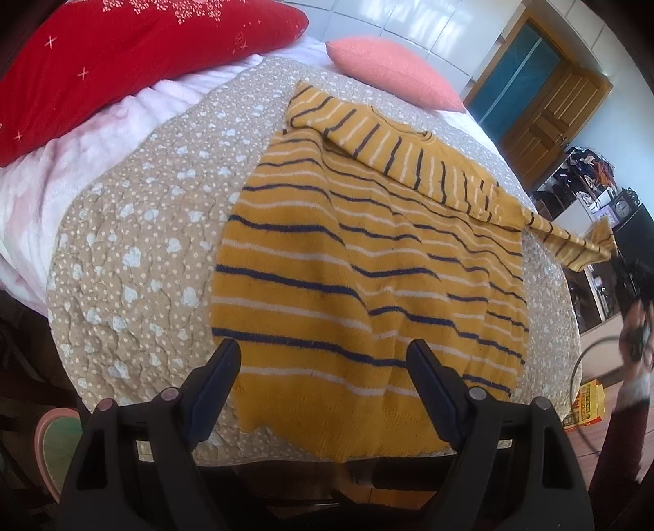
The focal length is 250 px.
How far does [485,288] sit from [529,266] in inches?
9.12

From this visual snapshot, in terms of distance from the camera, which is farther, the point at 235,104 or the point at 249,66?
the point at 249,66

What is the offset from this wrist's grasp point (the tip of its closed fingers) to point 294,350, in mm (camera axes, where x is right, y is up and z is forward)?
(-18, -13, 18)

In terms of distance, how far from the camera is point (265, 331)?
147 millimetres

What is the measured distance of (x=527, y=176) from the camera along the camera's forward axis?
1.848 metres

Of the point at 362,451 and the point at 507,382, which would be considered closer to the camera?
the point at 362,451

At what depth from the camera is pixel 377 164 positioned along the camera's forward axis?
0.278 meters

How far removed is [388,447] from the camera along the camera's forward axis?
148 millimetres

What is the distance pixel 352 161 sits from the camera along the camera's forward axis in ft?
0.900

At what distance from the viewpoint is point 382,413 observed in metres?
0.151

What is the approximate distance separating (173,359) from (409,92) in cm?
73.6

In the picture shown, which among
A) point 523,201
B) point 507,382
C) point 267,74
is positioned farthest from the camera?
point 523,201

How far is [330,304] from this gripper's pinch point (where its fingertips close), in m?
0.032

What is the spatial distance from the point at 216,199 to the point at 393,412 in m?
0.211

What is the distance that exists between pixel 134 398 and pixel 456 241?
332 millimetres

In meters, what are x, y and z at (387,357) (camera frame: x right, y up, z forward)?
(0.042, -0.055, 0.154)

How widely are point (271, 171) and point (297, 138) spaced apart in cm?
5.9

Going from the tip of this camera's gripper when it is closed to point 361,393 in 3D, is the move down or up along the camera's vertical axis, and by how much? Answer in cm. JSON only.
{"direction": "down", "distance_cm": 3.9}

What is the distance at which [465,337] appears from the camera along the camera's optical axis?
0.174m

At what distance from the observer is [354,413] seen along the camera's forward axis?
5.51 inches

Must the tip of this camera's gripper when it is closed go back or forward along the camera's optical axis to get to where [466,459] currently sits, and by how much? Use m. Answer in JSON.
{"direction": "back", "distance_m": 0.088}

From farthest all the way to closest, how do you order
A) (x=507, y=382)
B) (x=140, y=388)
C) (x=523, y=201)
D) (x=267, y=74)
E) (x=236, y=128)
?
(x=523, y=201)
(x=267, y=74)
(x=236, y=128)
(x=507, y=382)
(x=140, y=388)

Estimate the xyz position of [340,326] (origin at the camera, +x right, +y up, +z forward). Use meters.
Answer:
(0.010, -0.033, 0.154)

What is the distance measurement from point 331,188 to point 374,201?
0.044m

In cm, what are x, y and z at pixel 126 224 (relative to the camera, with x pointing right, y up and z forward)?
(-15.3, 3.8, 14.7)

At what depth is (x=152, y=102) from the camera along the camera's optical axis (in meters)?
0.242

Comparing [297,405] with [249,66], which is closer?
[297,405]
